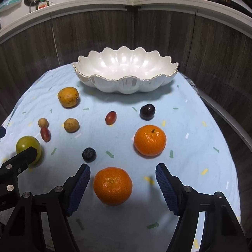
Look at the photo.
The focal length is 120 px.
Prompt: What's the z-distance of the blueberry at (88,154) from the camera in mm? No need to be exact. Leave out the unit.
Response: 159

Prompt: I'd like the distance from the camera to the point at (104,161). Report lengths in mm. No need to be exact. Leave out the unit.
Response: 163

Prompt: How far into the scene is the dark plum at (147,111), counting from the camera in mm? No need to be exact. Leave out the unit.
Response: 207

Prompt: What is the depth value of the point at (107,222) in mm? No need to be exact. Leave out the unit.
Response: 104

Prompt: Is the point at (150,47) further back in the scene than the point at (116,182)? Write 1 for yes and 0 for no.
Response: 1

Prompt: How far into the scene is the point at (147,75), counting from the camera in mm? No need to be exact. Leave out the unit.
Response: 341

